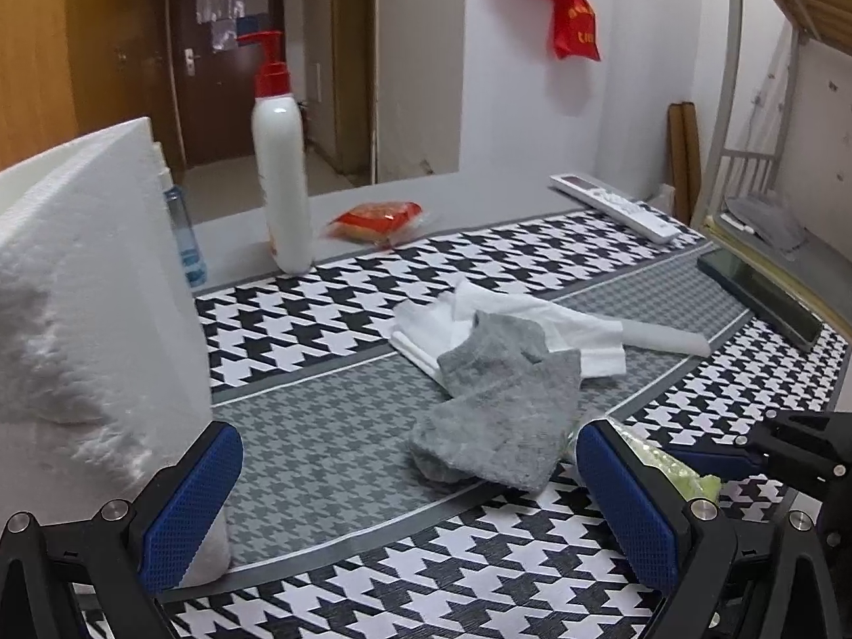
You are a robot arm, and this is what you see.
- To start with the rightmost of the two items in the image, which should the arm pick up, the red packet at (379, 220) or the remote?
- The remote
- With y growing downward, would a filter keeping objects whose y is greater than the y of the remote keep the grey sock at (497, 414)?
- Yes
- If you push the remote toward the centre of the photo, on which side of it are you, right or left?
- Right
- In image coordinates where y increases downward, which object has the bigger y value: the grey sock at (497, 414) or the red packet at (379, 220)?
- The grey sock
